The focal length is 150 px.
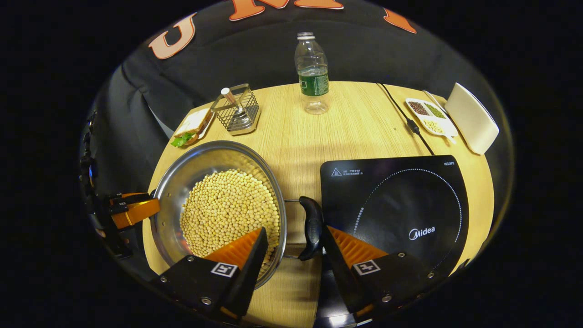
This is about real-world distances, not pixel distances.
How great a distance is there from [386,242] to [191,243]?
1.000ft

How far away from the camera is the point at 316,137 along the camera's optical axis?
11.35 inches

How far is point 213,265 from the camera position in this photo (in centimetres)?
6.2

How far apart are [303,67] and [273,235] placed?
0.33m

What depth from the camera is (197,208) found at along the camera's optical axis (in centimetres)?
22.0

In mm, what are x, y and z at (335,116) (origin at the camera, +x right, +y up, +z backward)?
(103, 135, -312)

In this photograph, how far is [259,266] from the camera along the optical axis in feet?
0.31

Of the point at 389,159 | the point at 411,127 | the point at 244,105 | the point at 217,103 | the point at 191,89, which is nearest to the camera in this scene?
the point at 389,159

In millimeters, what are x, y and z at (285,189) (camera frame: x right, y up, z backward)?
(-11, -41, -237)

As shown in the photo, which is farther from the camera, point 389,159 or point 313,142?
point 313,142

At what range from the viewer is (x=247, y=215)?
20.2cm

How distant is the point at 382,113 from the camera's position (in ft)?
0.96

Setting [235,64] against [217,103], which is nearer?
[217,103]

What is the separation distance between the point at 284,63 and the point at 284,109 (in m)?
0.26

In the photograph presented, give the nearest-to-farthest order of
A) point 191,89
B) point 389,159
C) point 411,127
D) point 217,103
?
point 389,159 → point 411,127 → point 217,103 → point 191,89

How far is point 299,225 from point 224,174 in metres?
0.17

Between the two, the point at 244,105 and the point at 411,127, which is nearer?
the point at 411,127

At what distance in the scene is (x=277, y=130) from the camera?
319 mm

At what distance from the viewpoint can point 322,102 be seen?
28.8 centimetres

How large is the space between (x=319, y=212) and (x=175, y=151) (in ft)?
1.68

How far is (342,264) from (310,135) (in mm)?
267

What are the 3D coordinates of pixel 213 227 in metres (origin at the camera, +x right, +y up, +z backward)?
(-0.131, -0.114, -0.197)

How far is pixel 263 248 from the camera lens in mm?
118
